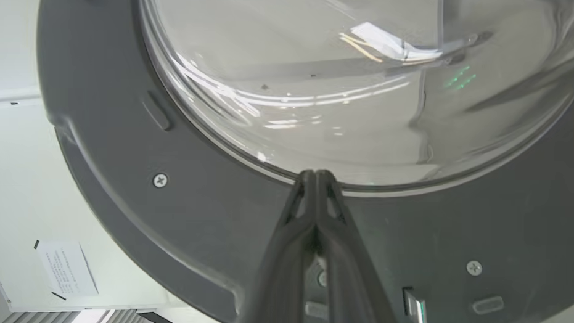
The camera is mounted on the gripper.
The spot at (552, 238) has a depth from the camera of 0.124 metres.
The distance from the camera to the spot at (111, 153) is 0.142 metres.
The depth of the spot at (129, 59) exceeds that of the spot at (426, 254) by 0.020 metres.
